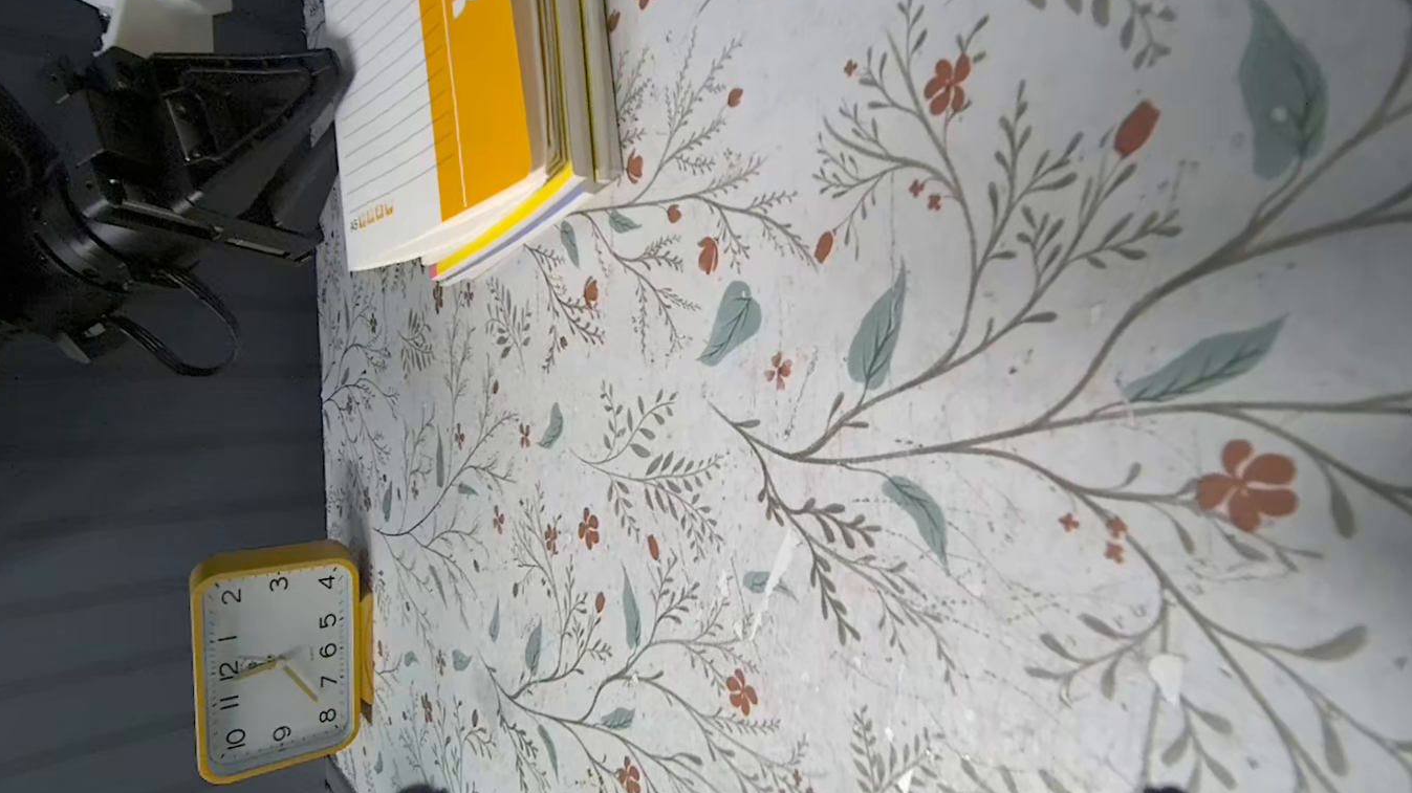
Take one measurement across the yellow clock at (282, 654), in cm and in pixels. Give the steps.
Real span ≈ 15.5 cm
Opposite edges: (277, 547), (289, 766)
Apparent span = √((289 - 277)² + (766 - 547)²) = 219 px
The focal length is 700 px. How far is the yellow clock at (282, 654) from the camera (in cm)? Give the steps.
Distance from the camera = focal length · real span / apparent span = 700 · 15.5 / 219 = 49.5 cm
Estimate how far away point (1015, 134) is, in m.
0.162
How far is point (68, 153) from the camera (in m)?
0.283
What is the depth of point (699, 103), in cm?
24.1
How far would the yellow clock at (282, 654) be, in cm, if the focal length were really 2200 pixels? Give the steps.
Distance from the camera = focal length · real span / apparent span = 2200 · 15.5 / 219 = 155.7 cm
